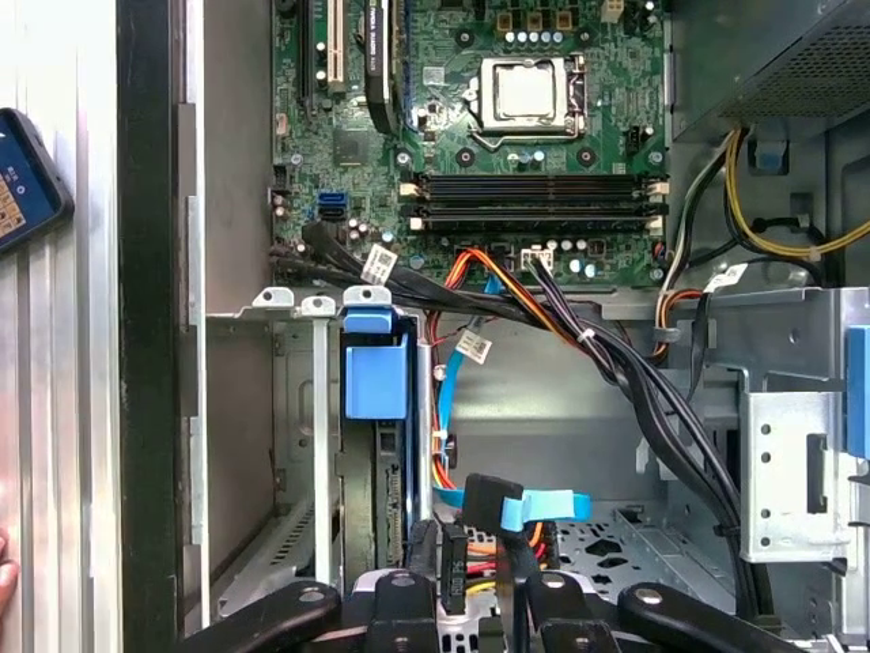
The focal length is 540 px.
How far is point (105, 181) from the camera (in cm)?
35.1
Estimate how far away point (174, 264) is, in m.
0.179
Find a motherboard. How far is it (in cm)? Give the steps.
Location: (445, 125)
Endpoints: (273, 144), (665, 144)
Size in the image = 665 − 273 = 392 px
Real size ≈ 24.4 cm
Distance = focal length × real size / size in the image = 540 × 24.4 / 392 = 33.6 cm
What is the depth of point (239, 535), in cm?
26.5
